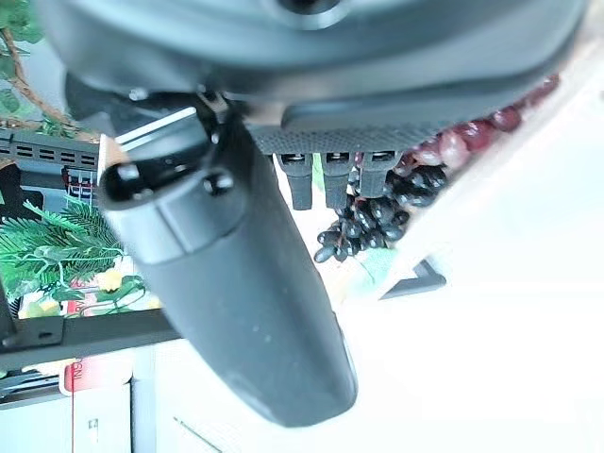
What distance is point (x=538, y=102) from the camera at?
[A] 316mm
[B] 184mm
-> B
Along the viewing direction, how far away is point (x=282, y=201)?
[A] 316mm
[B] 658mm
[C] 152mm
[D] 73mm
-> D
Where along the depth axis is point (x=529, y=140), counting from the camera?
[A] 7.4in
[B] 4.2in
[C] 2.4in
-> A
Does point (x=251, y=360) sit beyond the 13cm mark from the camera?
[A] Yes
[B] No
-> B
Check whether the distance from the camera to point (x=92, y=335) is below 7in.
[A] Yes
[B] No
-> B
